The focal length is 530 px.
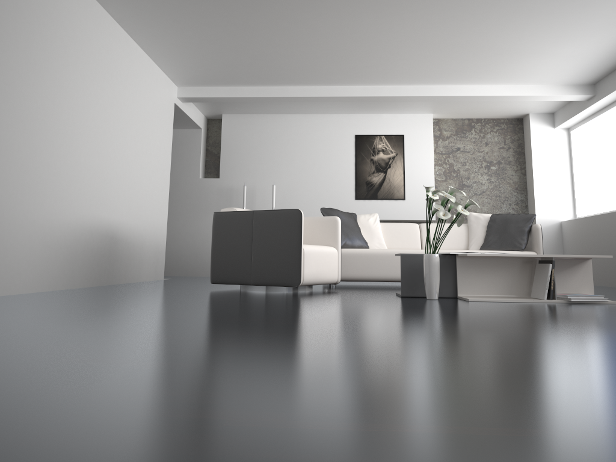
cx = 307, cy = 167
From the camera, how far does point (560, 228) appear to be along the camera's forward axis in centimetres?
769

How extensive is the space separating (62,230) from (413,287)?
273cm

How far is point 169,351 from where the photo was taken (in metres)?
1.45

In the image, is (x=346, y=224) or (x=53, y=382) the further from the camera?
(x=346, y=224)

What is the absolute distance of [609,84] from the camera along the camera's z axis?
6.34 metres

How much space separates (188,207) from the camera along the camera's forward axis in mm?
8087

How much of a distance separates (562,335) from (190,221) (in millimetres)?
6718

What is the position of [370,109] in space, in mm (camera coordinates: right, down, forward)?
(934, -865, 7946)

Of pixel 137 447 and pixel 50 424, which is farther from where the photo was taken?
pixel 50 424

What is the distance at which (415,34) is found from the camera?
531 cm

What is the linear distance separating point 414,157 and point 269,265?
4316 mm

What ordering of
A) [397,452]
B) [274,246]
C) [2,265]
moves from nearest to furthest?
[397,452]
[2,265]
[274,246]

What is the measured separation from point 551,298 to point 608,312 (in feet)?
2.18

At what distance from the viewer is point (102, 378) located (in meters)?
1.11

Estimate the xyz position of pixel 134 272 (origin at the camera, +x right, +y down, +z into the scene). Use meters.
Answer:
(-1.83, 1.11, 5.59)

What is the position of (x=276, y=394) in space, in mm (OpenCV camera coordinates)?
(-60, 428, 999)

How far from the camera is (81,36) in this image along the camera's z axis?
4.43m

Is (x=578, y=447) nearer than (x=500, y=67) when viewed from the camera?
Yes

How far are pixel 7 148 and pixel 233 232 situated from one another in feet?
5.91

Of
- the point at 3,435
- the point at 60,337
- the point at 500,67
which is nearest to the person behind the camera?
the point at 3,435

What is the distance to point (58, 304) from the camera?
2.87m

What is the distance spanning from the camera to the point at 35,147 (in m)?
3.77

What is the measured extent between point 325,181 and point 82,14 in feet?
14.5
